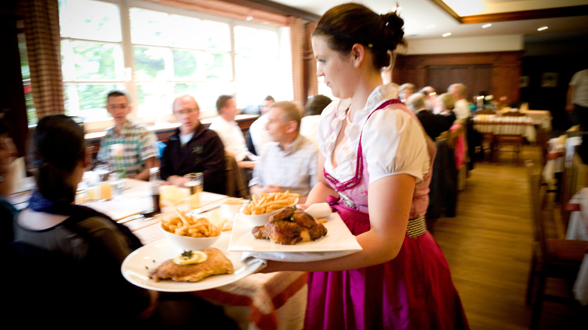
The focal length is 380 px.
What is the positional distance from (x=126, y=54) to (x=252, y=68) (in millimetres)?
2400

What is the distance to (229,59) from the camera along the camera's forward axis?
5891 millimetres

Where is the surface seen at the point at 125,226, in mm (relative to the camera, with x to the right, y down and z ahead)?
(-569, 209, 1300)

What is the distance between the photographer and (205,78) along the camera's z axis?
18.1 feet

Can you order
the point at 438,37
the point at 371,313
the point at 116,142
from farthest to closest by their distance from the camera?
the point at 438,37 → the point at 116,142 → the point at 371,313

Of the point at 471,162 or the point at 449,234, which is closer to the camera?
the point at 449,234

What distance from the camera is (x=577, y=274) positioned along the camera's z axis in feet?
6.79

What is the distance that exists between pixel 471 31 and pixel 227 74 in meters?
7.00

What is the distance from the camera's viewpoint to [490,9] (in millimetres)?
8461

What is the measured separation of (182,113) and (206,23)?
292 cm

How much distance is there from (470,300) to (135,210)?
218 centimetres

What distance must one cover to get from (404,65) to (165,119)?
30.2ft

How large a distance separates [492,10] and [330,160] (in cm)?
927

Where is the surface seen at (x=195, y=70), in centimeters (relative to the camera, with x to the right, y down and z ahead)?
(-138, -132, 535)

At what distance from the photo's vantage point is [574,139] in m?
3.50

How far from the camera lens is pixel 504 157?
775 cm

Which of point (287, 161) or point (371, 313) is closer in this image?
point (371, 313)

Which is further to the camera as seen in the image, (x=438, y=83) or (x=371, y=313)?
(x=438, y=83)

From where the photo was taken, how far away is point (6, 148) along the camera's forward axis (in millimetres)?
1865

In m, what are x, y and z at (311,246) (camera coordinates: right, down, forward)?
(0.03, 0.16, 0.77)

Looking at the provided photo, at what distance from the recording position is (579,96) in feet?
20.5

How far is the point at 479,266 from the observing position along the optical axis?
3055mm

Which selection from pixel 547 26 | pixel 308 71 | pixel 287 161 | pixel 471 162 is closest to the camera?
pixel 287 161
